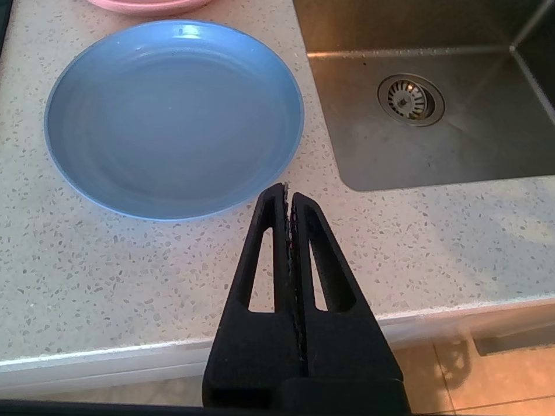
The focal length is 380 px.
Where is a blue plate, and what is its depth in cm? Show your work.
Position in the image: (174, 116)
Endpoints: (44, 120), (303, 120)
Size in pixels = 303 - 44 = 259 px
Actual size ~ 19.2 cm
Distance from the camera = focal length * actual size / size in pixels = 380 * 19.2 / 259 = 28.2 cm
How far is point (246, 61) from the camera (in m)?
0.327
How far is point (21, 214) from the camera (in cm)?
26.1
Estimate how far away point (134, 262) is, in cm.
25.4
